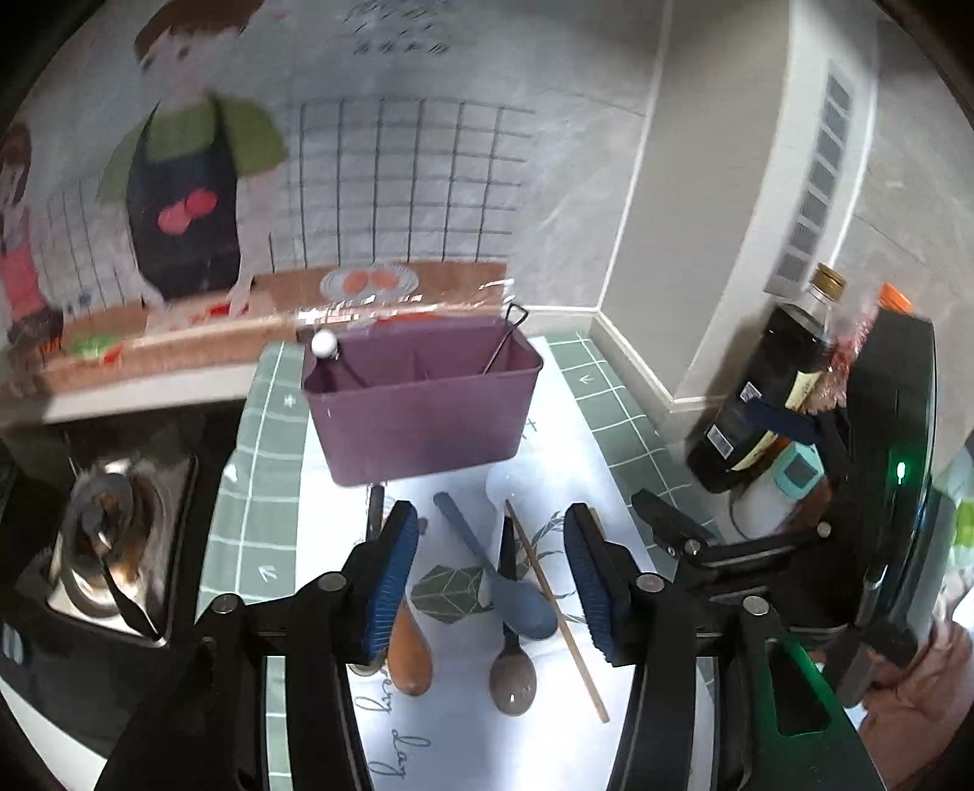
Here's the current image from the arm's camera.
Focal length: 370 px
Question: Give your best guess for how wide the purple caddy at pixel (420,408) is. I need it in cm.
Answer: 17.8 centimeters.

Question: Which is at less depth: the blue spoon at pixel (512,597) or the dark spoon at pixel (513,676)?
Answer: The dark spoon.

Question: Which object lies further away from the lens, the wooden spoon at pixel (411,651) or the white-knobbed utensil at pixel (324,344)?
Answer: The white-knobbed utensil.

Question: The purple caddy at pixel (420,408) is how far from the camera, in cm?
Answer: 28.2 centimeters.

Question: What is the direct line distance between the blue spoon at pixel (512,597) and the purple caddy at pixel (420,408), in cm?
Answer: 15.8 centimeters.

